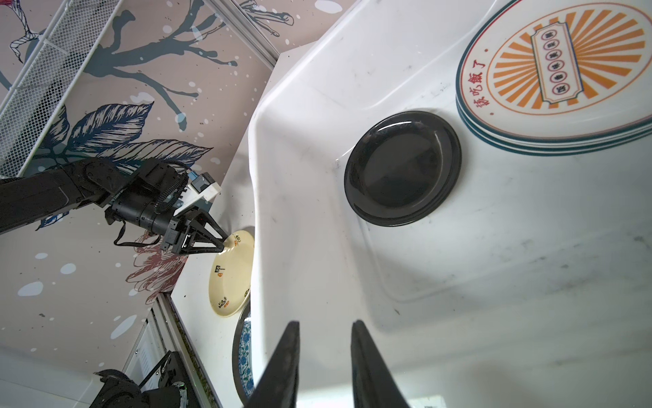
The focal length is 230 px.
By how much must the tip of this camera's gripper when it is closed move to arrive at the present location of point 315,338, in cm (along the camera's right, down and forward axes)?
(-0.8, 6.3, 10.8)

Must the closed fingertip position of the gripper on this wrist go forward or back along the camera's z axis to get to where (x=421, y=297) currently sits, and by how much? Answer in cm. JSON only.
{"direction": "forward", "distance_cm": 15.0}

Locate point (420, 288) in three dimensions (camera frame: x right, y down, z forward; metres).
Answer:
(0.103, 0.089, 0.248)

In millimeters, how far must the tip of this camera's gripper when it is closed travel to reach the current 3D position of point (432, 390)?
57

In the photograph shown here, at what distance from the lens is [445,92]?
0.30 m

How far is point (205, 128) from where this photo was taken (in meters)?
0.64

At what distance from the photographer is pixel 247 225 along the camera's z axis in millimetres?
492

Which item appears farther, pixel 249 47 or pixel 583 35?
pixel 249 47

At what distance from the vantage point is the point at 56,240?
489mm

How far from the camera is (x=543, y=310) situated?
188mm

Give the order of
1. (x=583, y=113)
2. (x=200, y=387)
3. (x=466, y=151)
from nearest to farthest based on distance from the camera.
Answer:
(x=583, y=113), (x=466, y=151), (x=200, y=387)

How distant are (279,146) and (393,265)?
204 mm

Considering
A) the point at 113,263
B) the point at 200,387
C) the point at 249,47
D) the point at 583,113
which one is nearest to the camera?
the point at 583,113

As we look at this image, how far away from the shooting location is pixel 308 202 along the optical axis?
0.992ft

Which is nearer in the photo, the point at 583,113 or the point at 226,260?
the point at 583,113

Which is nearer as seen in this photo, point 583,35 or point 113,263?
point 583,35

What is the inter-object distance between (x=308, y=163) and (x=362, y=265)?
0.524 feet

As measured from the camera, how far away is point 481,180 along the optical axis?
0.24 m

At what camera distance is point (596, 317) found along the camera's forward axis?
0.17 meters

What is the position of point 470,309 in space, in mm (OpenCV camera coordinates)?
(136, 96, 215)

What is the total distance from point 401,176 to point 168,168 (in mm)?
467

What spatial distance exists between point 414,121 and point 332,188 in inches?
5.74

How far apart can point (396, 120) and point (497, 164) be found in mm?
130

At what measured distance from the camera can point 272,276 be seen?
0.668 feet

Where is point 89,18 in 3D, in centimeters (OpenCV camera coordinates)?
(-44.0, -31.8, 42.8)

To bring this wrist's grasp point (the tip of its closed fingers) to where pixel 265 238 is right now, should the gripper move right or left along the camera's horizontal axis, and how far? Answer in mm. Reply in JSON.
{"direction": "left", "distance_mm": 56}

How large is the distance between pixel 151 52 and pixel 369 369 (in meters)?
0.72
